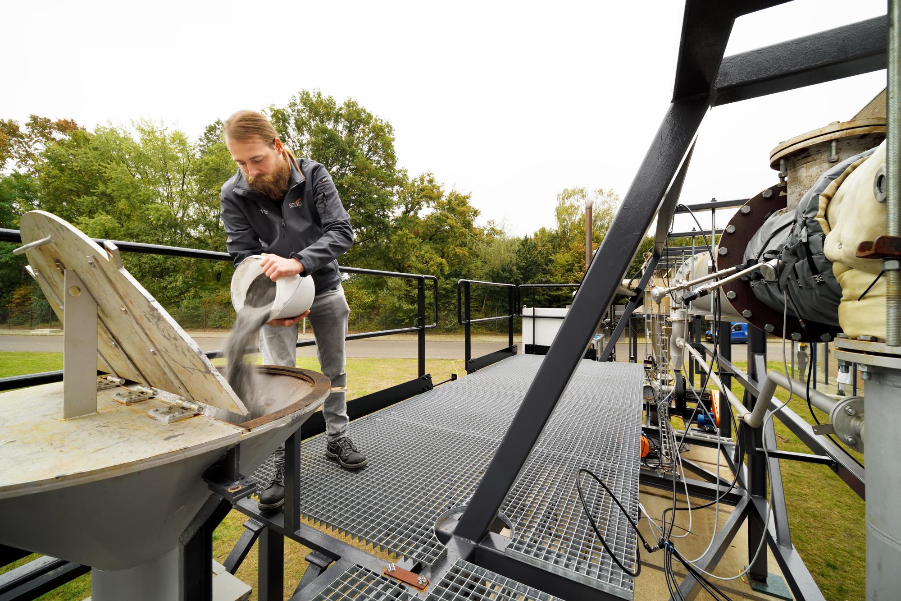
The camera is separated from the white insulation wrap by 1.53 m.
